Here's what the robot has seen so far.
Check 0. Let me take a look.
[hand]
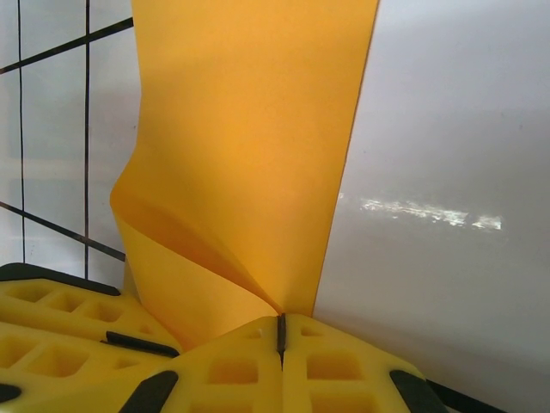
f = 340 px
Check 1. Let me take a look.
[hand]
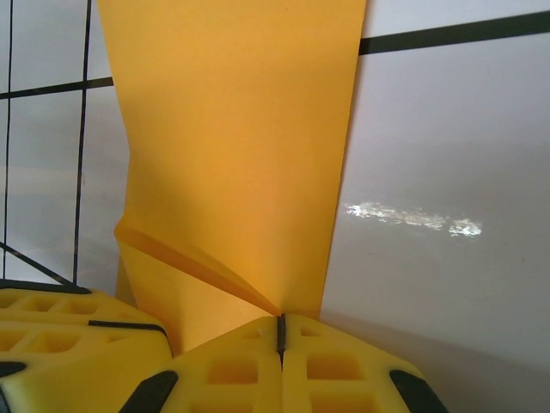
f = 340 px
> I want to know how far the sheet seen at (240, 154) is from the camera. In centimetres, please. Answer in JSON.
{"value_cm": 10.2}
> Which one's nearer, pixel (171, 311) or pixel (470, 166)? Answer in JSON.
{"value": "pixel (470, 166)"}
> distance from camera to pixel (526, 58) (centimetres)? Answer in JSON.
{"value_cm": 6.4}
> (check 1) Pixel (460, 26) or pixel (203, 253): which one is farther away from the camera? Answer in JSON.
{"value": "pixel (203, 253)"}
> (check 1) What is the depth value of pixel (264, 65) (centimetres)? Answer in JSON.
{"value_cm": 9.5}
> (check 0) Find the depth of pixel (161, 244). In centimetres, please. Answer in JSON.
{"value_cm": 13.1}
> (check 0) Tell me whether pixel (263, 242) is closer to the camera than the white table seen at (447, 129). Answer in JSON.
{"value": false}
